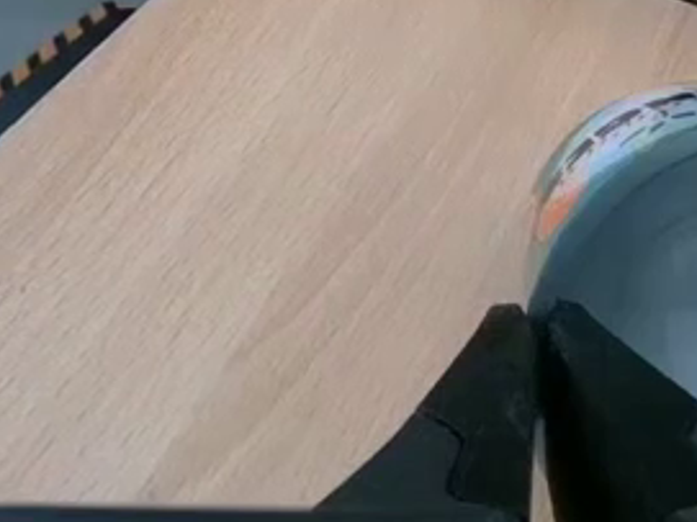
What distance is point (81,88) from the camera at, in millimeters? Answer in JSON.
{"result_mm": 208}

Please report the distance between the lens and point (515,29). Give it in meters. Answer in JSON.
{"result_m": 0.226}

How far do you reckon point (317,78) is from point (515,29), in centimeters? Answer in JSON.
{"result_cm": 5.9}

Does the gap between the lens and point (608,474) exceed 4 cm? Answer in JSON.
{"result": true}

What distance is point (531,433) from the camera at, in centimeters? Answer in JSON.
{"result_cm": 7.2}

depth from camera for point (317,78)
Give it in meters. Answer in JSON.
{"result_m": 0.213}

